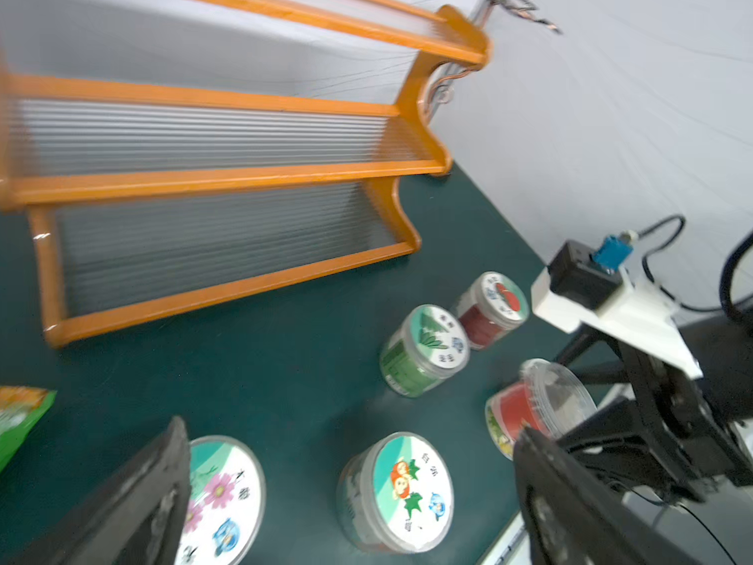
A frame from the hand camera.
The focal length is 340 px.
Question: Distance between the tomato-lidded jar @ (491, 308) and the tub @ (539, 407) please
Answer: 0.217m.

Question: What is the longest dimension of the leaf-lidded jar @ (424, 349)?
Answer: 0.119m.

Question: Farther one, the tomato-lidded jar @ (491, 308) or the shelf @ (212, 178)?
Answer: The tomato-lidded jar.

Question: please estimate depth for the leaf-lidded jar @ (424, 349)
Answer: 0.384m.

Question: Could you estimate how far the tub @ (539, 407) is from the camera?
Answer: 0.262m.

